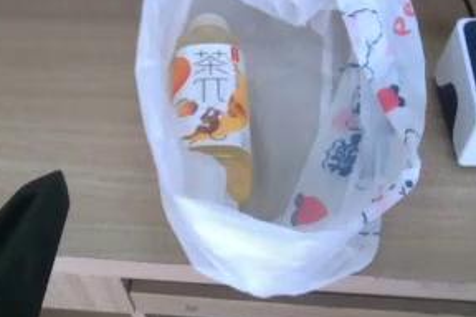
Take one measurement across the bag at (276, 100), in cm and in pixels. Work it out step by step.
Physical size ≈ 21.2 cm
Edges: (141, 100), (425, 100)
Size in pixels = 425 - 141 = 284 px
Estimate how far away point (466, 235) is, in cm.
42.5
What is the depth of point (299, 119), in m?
0.482
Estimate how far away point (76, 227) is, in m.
0.426
